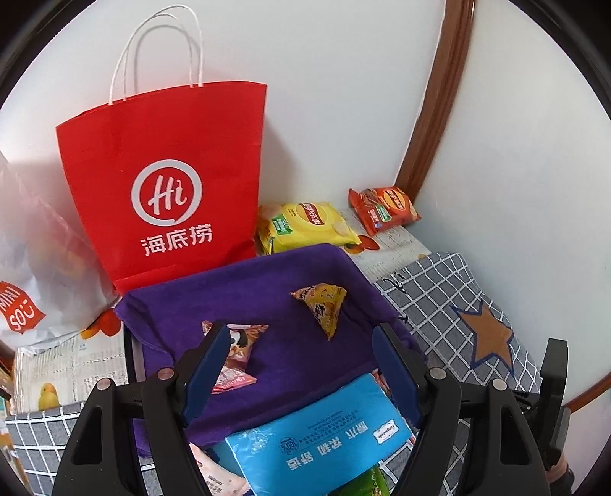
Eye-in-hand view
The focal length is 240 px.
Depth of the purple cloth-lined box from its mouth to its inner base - 3.2 cm
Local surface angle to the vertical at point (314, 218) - 74 degrees
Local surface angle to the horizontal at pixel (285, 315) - 2 degrees
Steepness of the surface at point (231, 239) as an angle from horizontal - 89 degrees
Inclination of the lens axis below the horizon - 38 degrees
